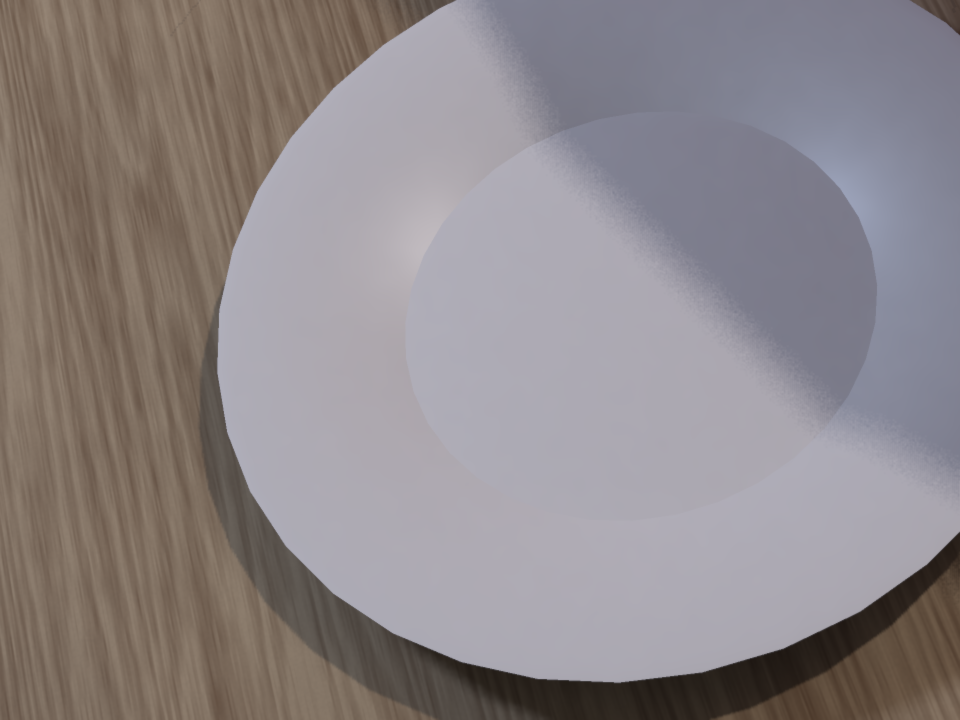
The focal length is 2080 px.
(1) Checking: how far is the plate at pixel [611, 328] from my camera right now? Answer in a sentence.
Solution: The plate at pixel [611, 328] has a depth from the camera of 439 millimetres.
(2) Give me the direct distance from the spot at pixel [306, 464] to the spot at pixel [897, 173]. Answer in a sentence.
Solution: The actual distance between the spot at pixel [306, 464] and the spot at pixel [897, 173] is close to 138 millimetres.
(3) Find the distance between the spot at pixel [897, 173] and the camera. Answer in a sentence.
Solution: By my estimate, the spot at pixel [897, 173] is 436 millimetres from the camera.
(4) Report the depth value at the spot at pixel [241, 282]. Answer in a sentence.
Solution: From the lens, the spot at pixel [241, 282] is about 453 millimetres away.
(5) Say whether the spot at pixel [440, 503] is located less than 200 millimetres from the camera that shot this. Write 1 for yes and 0 for no.
Solution: 0
